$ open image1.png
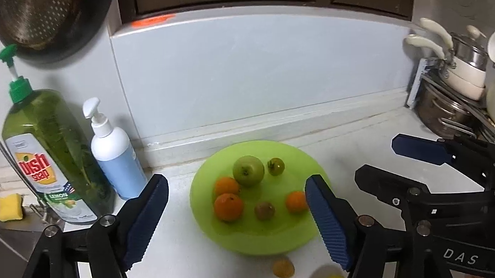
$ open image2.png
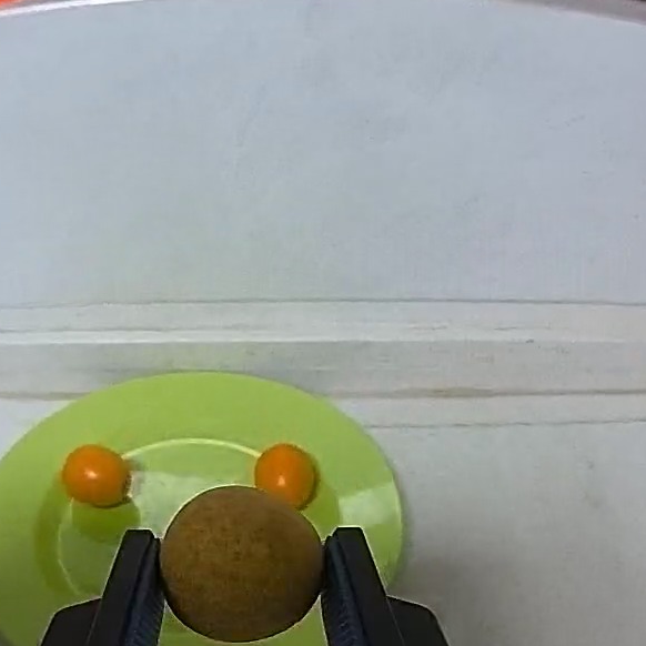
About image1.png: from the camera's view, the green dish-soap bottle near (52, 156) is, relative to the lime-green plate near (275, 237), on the left.
